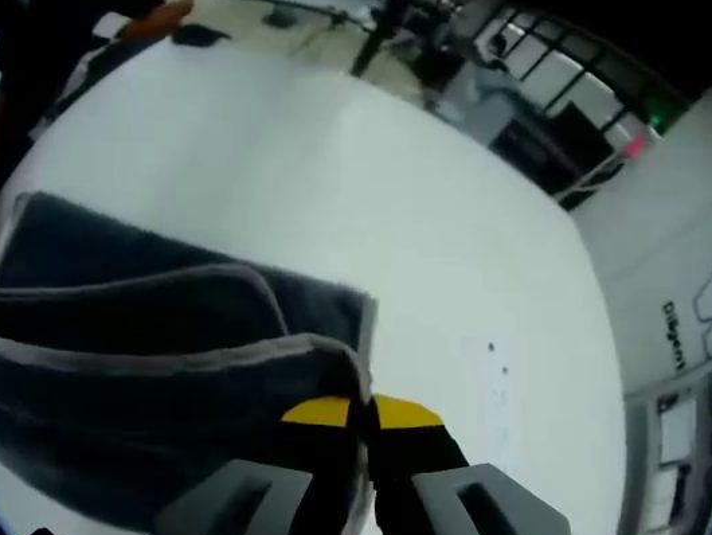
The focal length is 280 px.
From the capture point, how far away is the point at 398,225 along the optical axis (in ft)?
0.99

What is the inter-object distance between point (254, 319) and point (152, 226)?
11.4cm

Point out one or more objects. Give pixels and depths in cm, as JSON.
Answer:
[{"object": "tabletop", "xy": [351, 186], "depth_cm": 30.0}]

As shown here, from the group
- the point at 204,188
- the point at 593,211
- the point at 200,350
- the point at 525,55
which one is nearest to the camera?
the point at 200,350

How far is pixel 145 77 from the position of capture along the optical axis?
245mm

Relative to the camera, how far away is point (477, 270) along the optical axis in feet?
1.09

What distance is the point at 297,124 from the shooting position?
314mm

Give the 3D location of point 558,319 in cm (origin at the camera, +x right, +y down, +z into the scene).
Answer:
(33.9, 8.7, 38.6)

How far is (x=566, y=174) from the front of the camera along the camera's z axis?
6.166 feet

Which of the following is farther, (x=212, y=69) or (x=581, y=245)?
(x=581, y=245)

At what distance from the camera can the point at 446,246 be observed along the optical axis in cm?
32.4

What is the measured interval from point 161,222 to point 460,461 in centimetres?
24.0

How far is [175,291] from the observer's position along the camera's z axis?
0.540 feet

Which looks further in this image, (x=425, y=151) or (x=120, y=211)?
(x=425, y=151)

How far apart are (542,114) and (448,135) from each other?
8.219ft

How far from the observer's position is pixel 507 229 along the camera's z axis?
42.7cm

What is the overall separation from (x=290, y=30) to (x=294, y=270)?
3.35 m

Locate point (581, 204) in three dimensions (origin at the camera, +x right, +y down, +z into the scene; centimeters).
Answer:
(204.5, -56.2, 195.4)
